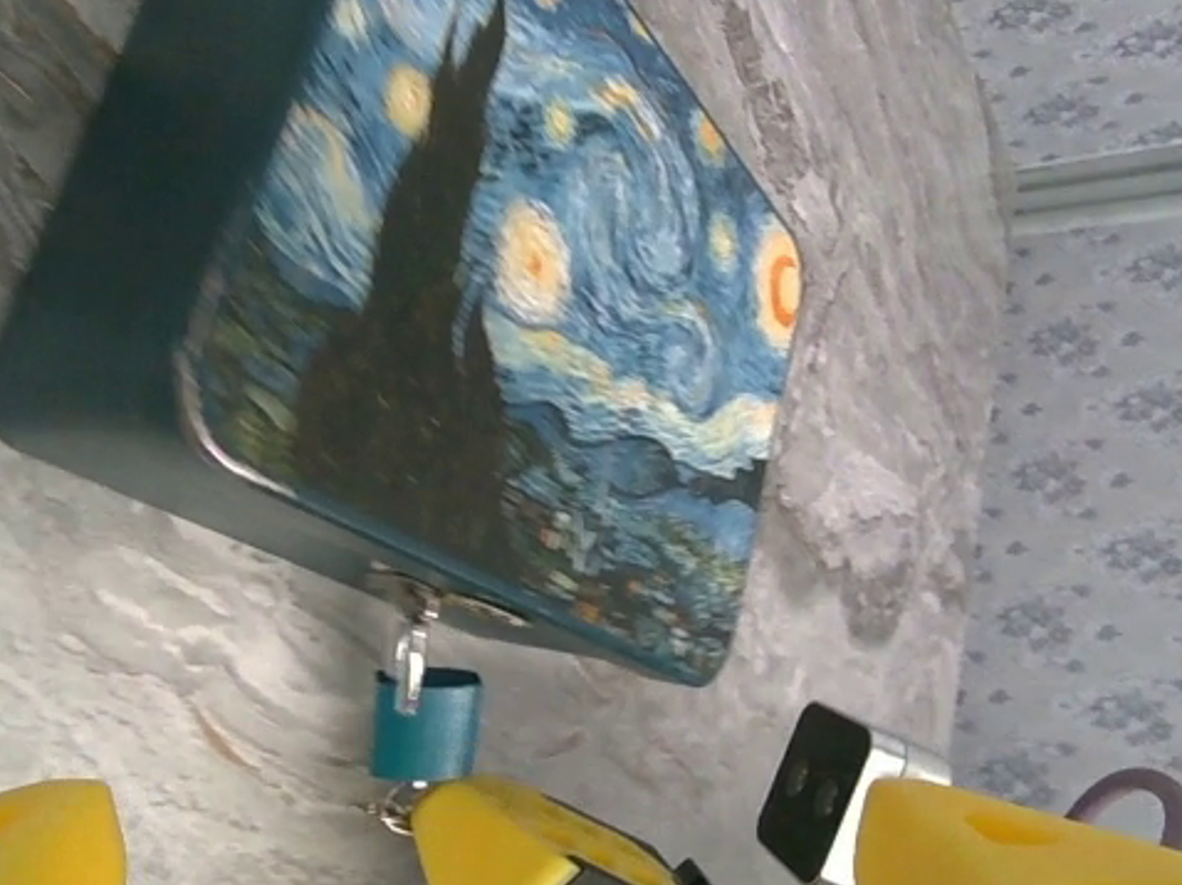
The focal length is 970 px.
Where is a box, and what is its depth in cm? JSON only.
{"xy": [485, 300], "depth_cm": 17.4}
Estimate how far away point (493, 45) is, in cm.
17.3
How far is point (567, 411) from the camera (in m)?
0.19
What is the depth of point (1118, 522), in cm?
71.2
